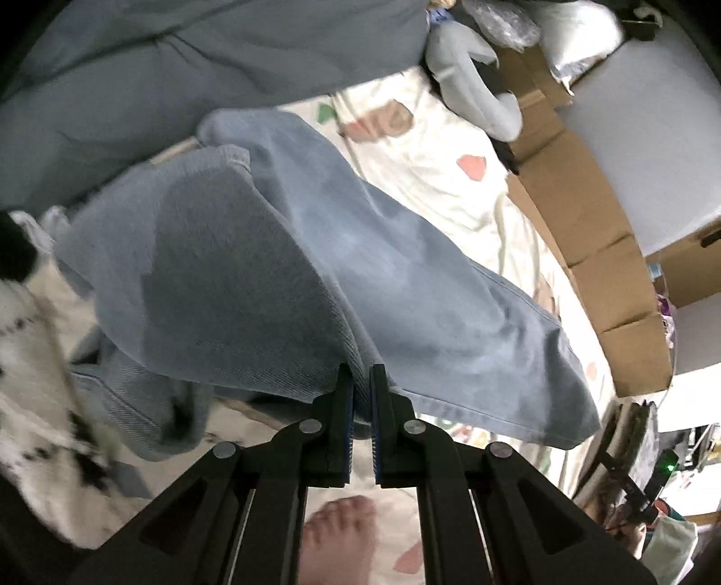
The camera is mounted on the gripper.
Input: Depth check: which is nearer the camera, the surface at 346,384 or the surface at 221,273?
Output: The surface at 346,384.
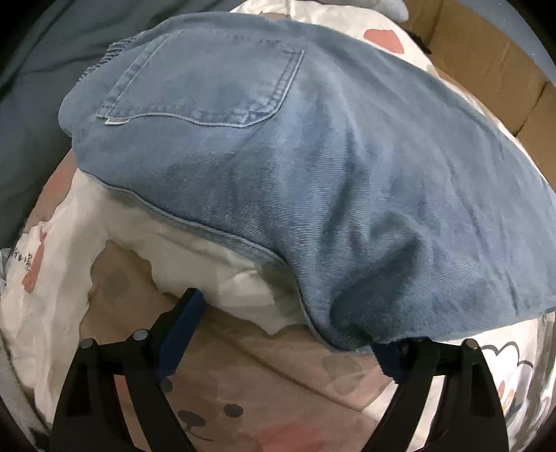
Input: Depth check: which is nearer the camera, the surface at 199,311 or the surface at 100,145?
Output: The surface at 199,311.
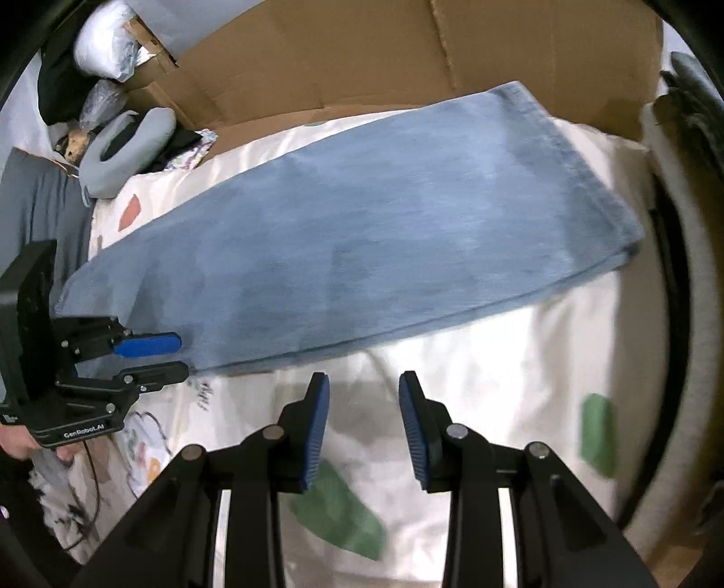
Input: Depth check: which is nearer the camera, the surface at 408,192 or the surface at 144,247?
Output: The surface at 408,192.
